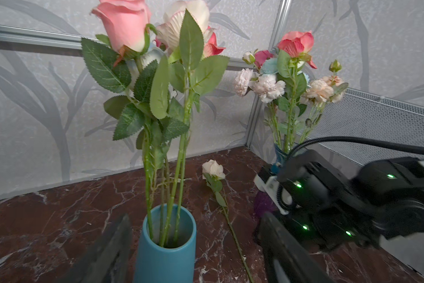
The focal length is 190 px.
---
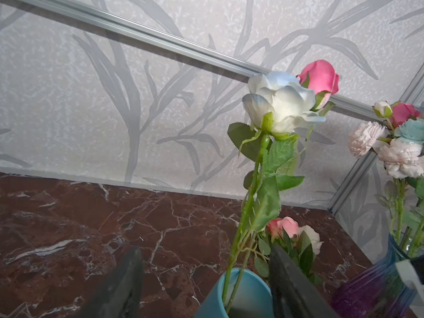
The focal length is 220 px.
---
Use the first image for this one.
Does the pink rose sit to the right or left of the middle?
left
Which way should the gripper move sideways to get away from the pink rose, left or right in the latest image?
left
